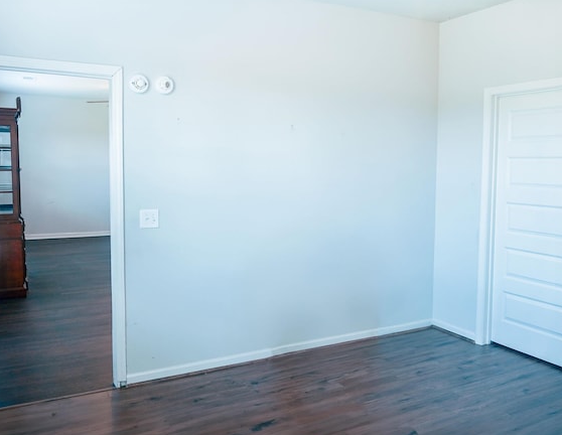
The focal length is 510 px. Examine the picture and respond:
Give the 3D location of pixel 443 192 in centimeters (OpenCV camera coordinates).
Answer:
(145, -22, 451)

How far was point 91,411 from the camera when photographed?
10.0ft

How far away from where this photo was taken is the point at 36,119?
936 cm

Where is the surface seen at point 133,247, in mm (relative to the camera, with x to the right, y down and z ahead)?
(-974, 196, 3340)

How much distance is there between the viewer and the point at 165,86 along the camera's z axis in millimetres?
3311

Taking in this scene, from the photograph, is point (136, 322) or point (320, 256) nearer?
point (136, 322)

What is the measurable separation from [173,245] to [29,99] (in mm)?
7389

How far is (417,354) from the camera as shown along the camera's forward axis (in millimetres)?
3996

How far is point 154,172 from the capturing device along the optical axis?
11.0ft

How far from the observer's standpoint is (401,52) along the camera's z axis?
4273 mm

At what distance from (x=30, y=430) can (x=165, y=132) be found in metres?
1.94

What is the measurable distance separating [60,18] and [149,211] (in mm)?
1282

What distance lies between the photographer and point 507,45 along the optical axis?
12.7ft

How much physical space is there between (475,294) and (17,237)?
15.5 ft

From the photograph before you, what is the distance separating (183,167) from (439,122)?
7.84ft

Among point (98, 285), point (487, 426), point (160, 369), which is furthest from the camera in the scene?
point (98, 285)

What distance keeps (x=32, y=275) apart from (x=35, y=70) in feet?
14.1

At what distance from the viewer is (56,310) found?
202 inches

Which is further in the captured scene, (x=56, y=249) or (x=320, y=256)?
(x=56, y=249)

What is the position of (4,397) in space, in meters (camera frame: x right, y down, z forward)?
(-1.75, 1.13, 3.20)

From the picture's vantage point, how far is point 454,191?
440 centimetres

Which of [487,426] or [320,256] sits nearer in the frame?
[487,426]

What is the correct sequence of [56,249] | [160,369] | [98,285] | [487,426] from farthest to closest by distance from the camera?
[56,249] → [98,285] → [160,369] → [487,426]
